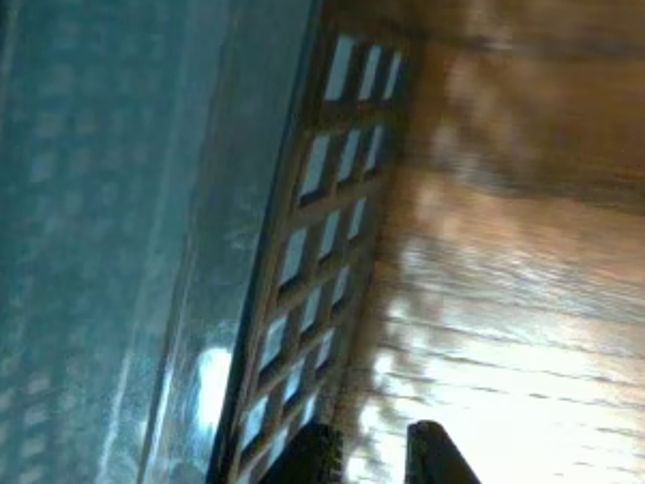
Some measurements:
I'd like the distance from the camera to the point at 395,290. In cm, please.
15 cm

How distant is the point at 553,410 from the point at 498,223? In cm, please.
4 cm

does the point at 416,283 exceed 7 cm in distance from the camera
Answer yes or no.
yes

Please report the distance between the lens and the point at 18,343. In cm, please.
18 cm

